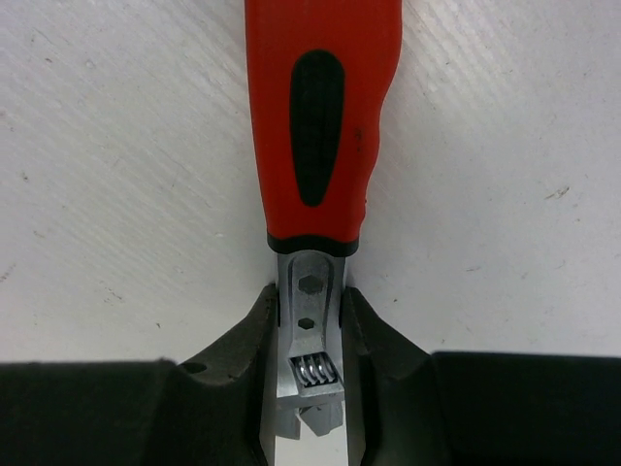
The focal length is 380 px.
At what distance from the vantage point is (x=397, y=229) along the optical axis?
129 mm

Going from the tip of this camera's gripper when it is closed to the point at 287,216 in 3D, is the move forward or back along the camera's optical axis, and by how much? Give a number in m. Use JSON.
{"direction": "back", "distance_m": 0.039}

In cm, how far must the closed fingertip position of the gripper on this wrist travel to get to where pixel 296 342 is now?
2.0

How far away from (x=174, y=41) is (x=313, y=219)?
0.06 meters

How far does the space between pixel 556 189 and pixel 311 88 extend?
0.09 metres

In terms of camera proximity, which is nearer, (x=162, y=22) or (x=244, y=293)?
(x=162, y=22)

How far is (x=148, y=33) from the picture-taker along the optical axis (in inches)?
3.69

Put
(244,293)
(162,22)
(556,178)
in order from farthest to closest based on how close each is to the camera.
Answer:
(244,293)
(556,178)
(162,22)

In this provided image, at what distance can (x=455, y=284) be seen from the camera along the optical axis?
0.14 metres

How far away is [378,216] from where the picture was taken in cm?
12.6

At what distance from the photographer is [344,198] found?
0.10 m

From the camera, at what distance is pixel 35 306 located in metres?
0.15

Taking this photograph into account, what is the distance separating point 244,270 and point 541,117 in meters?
0.11

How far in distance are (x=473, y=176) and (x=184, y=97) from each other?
0.09 metres

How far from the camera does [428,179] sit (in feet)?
0.39

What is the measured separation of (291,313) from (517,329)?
0.10m

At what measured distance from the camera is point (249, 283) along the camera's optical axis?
145 mm

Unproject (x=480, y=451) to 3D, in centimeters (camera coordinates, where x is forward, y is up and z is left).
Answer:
(3.2, -1.8, -1.4)

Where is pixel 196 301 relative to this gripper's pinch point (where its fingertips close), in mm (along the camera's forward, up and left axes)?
(3, -3, 45)

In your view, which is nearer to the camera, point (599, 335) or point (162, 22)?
point (162, 22)

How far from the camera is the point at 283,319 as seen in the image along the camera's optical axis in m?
0.14

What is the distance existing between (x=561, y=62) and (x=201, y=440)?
0.381 feet

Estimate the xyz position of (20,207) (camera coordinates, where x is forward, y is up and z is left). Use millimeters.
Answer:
(126, 9, 98)

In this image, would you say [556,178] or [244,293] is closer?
[556,178]

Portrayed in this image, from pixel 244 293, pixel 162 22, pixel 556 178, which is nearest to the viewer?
pixel 162 22

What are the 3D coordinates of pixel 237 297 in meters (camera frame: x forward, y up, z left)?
(0.150, -0.024, 0.031)

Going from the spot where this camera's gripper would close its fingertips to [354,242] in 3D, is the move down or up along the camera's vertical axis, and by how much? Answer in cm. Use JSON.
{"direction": "up", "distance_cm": 2.1}
